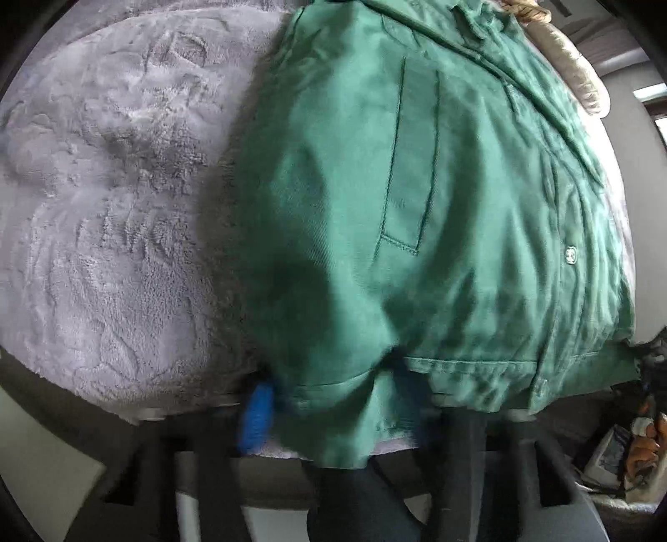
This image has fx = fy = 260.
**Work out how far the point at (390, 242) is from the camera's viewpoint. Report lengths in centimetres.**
Its depth is about 11.7 centimetres.

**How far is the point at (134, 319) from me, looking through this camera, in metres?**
I'd say 0.097 metres.

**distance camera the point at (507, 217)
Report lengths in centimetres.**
The camera is 13.6 centimetres from the point at (507, 217).

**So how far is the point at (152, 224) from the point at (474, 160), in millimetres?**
It comes to 181 millimetres.

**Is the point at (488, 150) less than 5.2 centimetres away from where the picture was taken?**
No

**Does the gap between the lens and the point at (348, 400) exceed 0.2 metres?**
No

